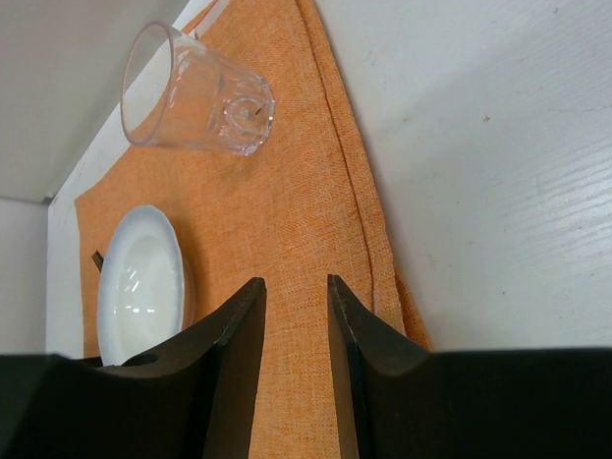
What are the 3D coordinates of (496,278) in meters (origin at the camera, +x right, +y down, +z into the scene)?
(0.091, 0.024, 0.184)

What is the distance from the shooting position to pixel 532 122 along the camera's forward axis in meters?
0.181

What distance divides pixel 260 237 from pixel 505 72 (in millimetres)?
183

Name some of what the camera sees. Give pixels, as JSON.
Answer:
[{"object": "small drinking glass", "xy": [194, 90]}]

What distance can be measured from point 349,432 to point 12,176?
0.880m

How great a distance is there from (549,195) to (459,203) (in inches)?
1.63

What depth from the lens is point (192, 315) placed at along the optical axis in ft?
1.037

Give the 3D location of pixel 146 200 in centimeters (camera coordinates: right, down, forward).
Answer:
(-17.9, -3.3, 43.6)

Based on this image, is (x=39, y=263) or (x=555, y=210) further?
(x=39, y=263)

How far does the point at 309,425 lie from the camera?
0.225 m

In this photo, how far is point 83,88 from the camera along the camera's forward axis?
568mm

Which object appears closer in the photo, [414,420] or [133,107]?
[414,420]

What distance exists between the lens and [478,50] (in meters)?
0.203

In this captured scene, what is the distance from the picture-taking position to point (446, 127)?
0.211 meters

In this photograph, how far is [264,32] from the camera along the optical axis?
0.308 m

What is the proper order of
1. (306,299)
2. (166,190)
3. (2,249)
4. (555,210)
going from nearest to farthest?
1. (555,210)
2. (306,299)
3. (166,190)
4. (2,249)

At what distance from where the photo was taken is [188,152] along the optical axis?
1.227 feet

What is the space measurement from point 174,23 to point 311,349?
0.442 metres
